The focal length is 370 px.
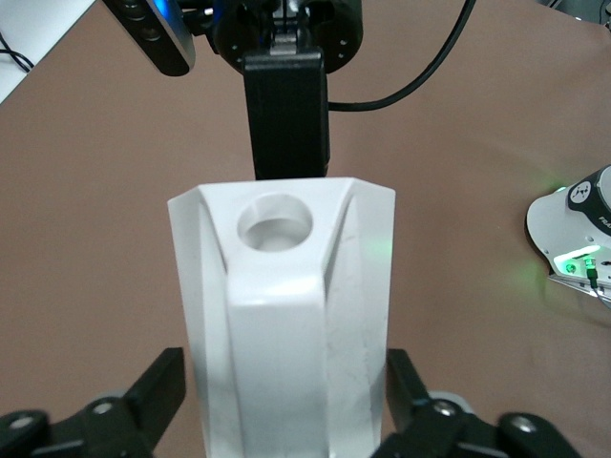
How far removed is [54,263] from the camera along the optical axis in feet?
1.726

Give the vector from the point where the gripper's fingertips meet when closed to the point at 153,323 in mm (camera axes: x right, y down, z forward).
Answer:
(-208, 65, 353)

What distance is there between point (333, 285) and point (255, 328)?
3.1 cm

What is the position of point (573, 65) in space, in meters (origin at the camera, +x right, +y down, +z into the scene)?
(0.636, -0.403, 0.881)

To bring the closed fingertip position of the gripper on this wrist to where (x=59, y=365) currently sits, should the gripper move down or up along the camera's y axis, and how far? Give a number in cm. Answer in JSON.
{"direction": "down", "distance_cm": 11.2}

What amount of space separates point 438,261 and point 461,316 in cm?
9.5

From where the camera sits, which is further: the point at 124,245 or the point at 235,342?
the point at 124,245

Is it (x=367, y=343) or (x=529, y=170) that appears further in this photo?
(x=529, y=170)

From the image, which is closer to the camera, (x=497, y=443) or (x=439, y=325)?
(x=497, y=443)

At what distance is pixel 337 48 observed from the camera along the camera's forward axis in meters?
0.215

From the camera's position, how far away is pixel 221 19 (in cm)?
19.8

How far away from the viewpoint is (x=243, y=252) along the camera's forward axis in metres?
0.119

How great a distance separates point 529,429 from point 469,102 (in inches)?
31.74

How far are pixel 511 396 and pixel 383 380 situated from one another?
1.752 feet

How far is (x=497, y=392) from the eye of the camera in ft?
1.834

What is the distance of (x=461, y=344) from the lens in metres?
0.577

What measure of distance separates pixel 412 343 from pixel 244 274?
0.511 m

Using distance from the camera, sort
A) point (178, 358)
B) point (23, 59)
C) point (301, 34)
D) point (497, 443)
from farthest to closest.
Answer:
1. point (23, 59)
2. point (301, 34)
3. point (178, 358)
4. point (497, 443)

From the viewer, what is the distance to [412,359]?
55.6cm

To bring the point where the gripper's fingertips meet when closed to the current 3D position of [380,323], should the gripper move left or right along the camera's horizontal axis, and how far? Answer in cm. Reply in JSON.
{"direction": "right", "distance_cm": 3.8}

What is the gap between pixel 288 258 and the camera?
0.387 feet

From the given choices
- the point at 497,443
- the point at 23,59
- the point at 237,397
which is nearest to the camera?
the point at 497,443

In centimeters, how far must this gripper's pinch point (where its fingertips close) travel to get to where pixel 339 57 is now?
17.8

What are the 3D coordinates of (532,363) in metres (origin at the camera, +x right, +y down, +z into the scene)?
(0.357, 0.208, 0.586)

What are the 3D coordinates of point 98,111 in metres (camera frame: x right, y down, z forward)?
(-0.360, -0.210, 0.630)

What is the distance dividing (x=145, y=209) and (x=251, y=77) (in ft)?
1.532

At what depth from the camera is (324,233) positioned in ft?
0.406
